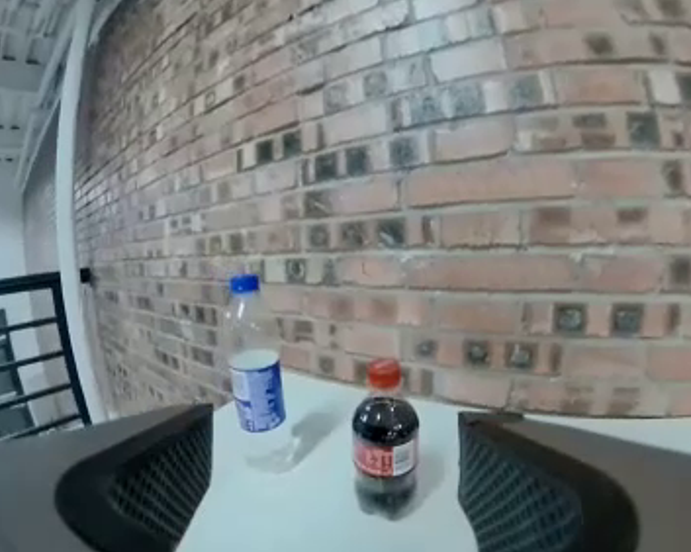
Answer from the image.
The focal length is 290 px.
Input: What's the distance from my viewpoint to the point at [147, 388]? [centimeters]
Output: 106 cm
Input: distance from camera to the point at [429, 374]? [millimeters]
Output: 465 mm
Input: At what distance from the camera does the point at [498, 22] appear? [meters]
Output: 0.33 m
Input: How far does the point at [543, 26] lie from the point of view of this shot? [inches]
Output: 12 in
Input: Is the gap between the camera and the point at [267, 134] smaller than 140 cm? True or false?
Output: True
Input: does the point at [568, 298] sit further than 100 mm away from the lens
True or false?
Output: True
